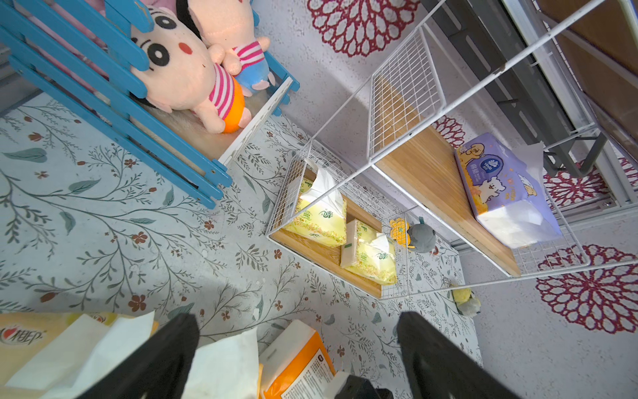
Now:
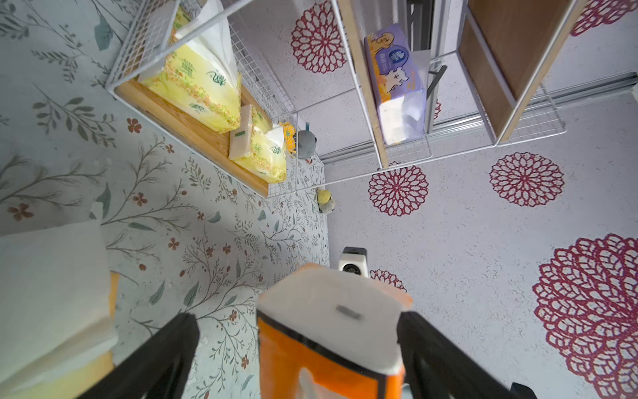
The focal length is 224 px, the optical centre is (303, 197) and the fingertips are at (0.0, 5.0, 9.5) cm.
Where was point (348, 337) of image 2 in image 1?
out of view
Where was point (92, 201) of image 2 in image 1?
[254, 308]
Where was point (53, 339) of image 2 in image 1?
out of view
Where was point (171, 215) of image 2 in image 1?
[297, 318]
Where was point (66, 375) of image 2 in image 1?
out of view
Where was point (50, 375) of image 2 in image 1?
out of view
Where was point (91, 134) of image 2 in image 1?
[257, 264]
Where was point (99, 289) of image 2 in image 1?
[252, 375]
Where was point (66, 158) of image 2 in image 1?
[245, 281]
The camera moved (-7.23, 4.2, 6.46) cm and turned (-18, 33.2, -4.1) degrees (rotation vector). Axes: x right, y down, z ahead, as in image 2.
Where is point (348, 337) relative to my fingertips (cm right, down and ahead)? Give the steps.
Same point in image 1: out of view, so can't triangulate
Depth: about 12.8 cm
Right of the camera: about 2.6 cm
Down from the camera: about 7.5 cm
Offset = (right, down, depth) - fingertips = (2.6, 7.5, 12.8) - (0.0, 5.0, 9.5) = (2.6, 2.5, 3.3) cm
Between the fingers? no
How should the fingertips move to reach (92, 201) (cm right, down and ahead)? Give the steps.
Same point in image 1: (254, 308)
Lens distortion: small, but non-square pixels can throw off triangulation
Depth: about 20.2 cm
Right of the camera = (x - centre x) * depth / focal length = (92 - 303) * 20.2 / 224 = -19.0 cm
Down from the camera = (y - centre y) * depth / focal length = (201 - 197) * 20.2 / 224 = 0.4 cm
Offset = (right, down, depth) - fingertips = (-19.0, 0.4, 20.2) - (0.0, 5.0, 9.5) = (-19.0, -4.6, 10.7) cm
Between the fingers? no
